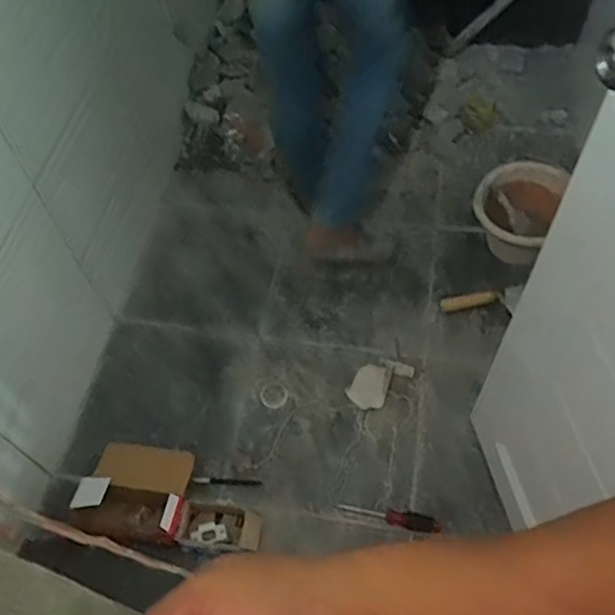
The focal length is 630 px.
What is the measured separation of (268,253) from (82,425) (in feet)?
2.07

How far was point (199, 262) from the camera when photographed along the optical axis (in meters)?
1.66

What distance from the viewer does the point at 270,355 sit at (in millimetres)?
1501

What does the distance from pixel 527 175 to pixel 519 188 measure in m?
0.06

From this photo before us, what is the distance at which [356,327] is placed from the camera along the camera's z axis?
1511 millimetres

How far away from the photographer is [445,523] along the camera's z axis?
4.149 feet

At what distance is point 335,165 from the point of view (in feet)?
5.47

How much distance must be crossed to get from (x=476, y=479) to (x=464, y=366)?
0.28 m

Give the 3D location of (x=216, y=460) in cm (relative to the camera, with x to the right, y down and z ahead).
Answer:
(-19.2, 32.2, 133.5)

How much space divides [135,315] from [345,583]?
130.3 centimetres

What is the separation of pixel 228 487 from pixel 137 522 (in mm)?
189

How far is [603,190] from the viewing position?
771 mm

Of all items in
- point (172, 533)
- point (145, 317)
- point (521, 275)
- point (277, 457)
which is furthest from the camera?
point (521, 275)

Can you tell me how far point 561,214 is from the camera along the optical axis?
2.772 feet

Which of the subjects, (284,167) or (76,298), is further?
(284,167)

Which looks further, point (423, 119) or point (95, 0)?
point (423, 119)

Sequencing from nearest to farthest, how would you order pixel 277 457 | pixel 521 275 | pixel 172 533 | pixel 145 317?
1. pixel 172 533
2. pixel 277 457
3. pixel 145 317
4. pixel 521 275

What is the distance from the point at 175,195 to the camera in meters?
1.73

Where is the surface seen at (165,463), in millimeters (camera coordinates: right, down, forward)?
(-292, 321, 1301)

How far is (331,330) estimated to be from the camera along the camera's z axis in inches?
59.34

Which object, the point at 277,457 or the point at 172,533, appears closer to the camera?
the point at 172,533

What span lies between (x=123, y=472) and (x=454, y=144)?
125.3 cm

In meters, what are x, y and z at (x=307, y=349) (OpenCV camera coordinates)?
(-0.001, 0.100, 1.504)
